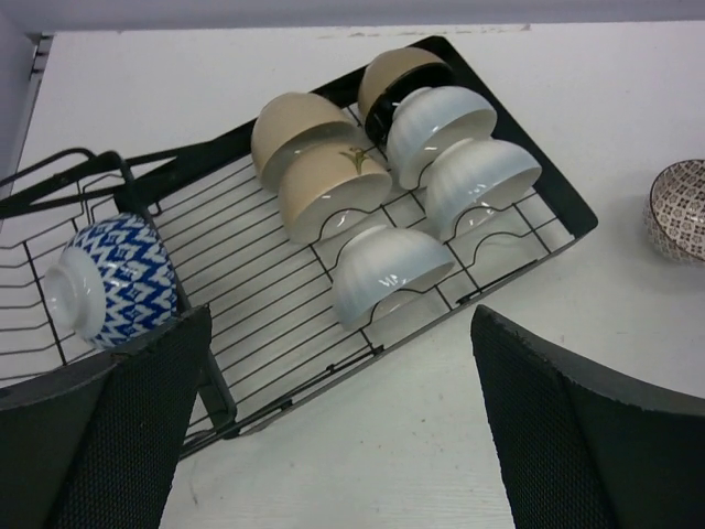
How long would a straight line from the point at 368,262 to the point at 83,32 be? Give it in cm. About 56.2 cm.
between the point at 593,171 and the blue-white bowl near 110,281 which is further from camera The point at 593,171 is more distant.
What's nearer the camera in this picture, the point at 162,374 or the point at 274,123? It looks like the point at 162,374 is nearer.
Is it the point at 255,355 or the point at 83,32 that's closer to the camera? The point at 255,355 is the nearer one.
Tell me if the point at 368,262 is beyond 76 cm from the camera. nope
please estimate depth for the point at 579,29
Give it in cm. The depth is 58.5 cm.
